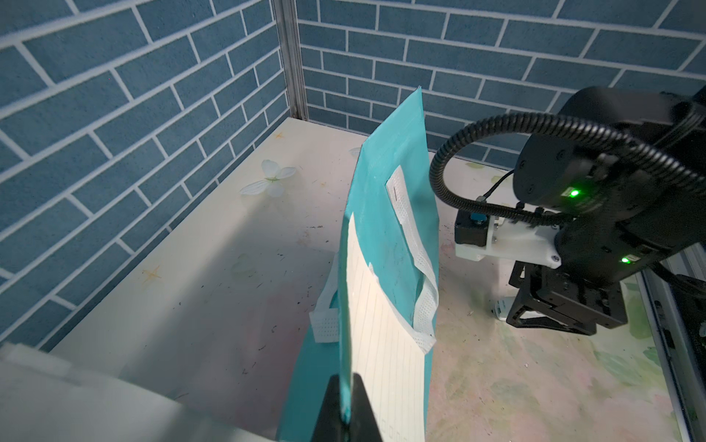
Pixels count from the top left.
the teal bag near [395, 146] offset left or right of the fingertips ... Right: 4 centimeters
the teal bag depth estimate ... 18 centimeters
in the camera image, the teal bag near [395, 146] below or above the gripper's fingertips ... Above
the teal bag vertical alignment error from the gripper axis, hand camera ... Up: 6 centimeters
